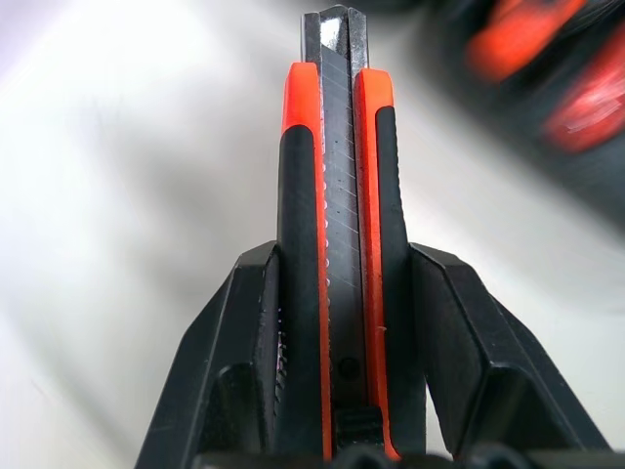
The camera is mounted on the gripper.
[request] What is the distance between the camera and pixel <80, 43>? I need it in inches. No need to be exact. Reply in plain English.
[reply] The depth of pixel <80, 43> is 6 inches.
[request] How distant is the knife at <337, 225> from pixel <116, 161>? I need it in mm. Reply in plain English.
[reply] A string stretched from pixel <116, 161> to the knife at <337, 225> would measure 104 millimetres.
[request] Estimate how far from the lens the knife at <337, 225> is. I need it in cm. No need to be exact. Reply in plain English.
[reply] The knife at <337, 225> has a depth from the camera of 10 centimetres.
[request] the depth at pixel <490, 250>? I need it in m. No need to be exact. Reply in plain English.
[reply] The distance from the camera to pixel <490, 250> is 0.13 metres.
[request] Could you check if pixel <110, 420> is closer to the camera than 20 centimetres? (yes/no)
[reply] Yes
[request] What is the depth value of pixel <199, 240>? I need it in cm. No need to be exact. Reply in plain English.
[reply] In camera coordinates, pixel <199, 240> has a depth of 14 centimetres.
